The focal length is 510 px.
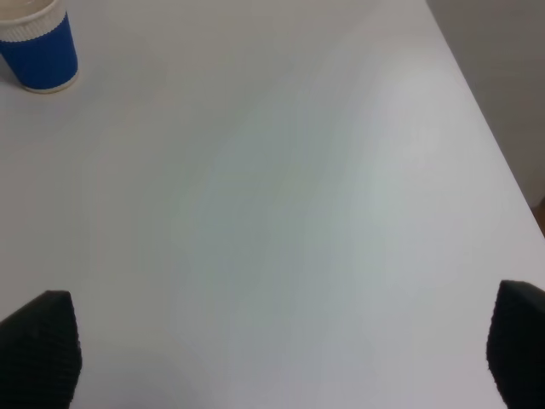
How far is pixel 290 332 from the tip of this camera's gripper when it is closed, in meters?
0.244

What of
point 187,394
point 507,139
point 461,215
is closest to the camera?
point 187,394

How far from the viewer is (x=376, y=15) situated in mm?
601

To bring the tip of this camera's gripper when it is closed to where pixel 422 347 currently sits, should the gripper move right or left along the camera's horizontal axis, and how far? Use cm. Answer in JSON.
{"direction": "right", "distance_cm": 9.9}

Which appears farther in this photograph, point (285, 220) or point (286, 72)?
point (286, 72)

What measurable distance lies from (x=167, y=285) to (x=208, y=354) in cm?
6.2

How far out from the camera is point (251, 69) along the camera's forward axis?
1.762 feet

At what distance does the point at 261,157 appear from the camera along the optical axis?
0.460 meters

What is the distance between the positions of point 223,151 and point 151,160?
0.211 ft

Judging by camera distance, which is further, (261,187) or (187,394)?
(261,187)

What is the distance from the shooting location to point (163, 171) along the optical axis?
44.7 centimetres

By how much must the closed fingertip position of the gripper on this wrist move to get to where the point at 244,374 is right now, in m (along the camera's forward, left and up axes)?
(0.218, 0.021, -0.079)

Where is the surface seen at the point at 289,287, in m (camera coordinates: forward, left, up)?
(0.378, -0.014, -0.059)

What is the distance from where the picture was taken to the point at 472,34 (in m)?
0.780

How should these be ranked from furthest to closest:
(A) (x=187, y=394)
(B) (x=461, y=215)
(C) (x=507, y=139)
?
1. (C) (x=507, y=139)
2. (B) (x=461, y=215)
3. (A) (x=187, y=394)

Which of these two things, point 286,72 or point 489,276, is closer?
point 489,276

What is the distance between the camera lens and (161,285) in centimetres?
37.7

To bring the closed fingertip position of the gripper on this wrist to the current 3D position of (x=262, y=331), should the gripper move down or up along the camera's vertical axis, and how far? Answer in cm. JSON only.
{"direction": "down", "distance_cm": 5.5}

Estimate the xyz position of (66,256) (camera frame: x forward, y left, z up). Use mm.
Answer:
(392, 154, -37)

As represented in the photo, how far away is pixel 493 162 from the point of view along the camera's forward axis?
46.0 cm

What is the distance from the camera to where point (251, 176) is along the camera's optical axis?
44.5 cm

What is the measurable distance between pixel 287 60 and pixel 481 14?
37.3cm

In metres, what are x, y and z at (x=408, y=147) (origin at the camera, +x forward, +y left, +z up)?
(0.469, -0.126, 0.055)

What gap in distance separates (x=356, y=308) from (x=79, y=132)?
29.6 cm

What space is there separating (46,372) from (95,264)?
0.977ft

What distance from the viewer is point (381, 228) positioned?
413mm

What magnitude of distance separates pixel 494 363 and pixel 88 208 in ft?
1.190
